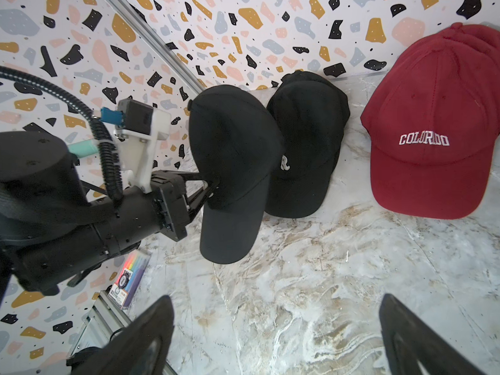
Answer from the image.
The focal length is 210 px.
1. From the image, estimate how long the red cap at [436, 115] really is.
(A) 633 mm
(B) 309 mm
B
